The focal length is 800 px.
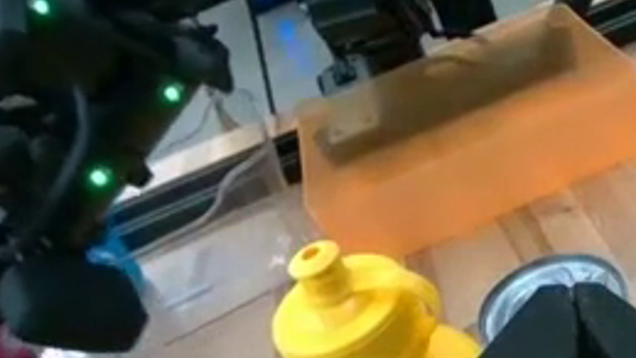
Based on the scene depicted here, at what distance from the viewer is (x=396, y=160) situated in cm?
57.5

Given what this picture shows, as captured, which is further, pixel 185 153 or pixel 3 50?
pixel 185 153

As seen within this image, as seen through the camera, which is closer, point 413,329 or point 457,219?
point 413,329

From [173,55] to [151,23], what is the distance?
1.9 cm

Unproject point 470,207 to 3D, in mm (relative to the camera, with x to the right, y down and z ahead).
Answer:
(110, 21, 567)

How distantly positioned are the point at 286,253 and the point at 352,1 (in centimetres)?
21.1

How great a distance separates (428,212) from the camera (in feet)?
1.859

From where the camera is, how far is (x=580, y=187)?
1.825 feet

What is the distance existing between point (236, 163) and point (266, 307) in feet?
0.776

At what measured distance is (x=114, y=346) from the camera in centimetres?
43.5

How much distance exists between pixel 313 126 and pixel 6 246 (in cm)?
31.0

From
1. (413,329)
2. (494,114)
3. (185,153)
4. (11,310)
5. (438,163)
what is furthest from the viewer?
(185,153)

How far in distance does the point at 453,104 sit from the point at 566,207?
18.4cm

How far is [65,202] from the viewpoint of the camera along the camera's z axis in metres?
0.434

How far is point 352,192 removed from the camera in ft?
1.828

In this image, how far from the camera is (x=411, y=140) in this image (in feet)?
2.015

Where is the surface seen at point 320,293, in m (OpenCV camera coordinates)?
(0.002, 0.035, 0.251)

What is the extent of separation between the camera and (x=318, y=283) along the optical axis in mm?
251

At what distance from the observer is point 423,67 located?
0.692m

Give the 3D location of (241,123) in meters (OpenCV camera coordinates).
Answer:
(-0.076, -0.059, 0.890)

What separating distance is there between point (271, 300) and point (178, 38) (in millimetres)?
238

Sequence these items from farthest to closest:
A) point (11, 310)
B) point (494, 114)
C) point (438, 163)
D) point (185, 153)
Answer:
point (185, 153), point (494, 114), point (438, 163), point (11, 310)

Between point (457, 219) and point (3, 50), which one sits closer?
point (3, 50)
